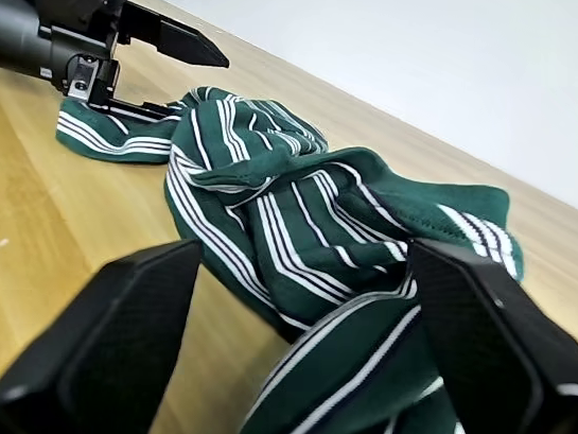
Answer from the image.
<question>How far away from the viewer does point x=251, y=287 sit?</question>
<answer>15.7 cm</answer>
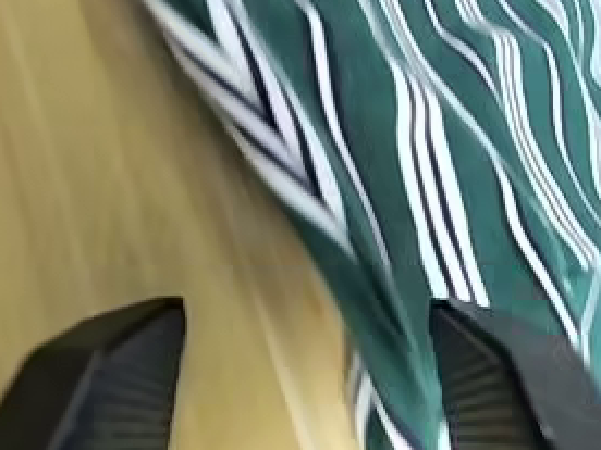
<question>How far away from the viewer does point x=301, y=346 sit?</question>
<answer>13.5 cm</answer>
